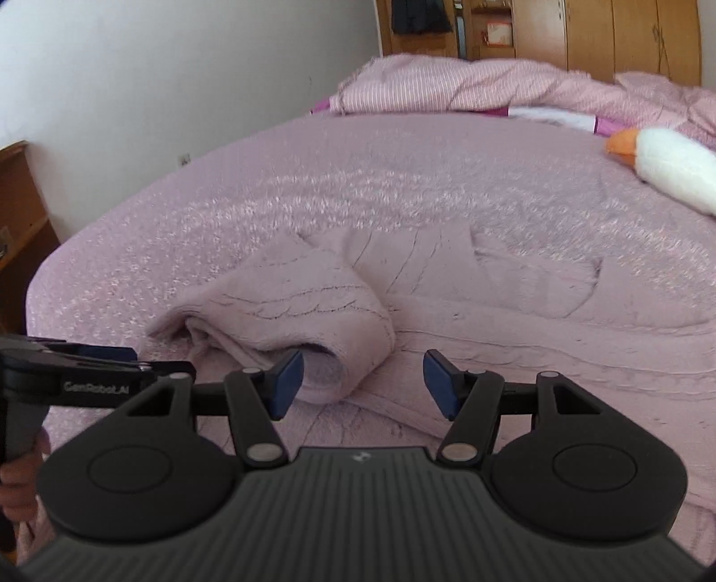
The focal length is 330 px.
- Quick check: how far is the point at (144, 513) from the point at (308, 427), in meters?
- Around 0.164 m.
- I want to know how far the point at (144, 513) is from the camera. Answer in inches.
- Around 1.3 in.
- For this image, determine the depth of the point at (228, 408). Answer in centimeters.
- Around 7.2 cm.
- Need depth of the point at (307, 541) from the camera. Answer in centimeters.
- Around 3.5 cm.
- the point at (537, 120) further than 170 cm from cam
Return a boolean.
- False
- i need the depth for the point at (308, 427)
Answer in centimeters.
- Around 18.9 cm.
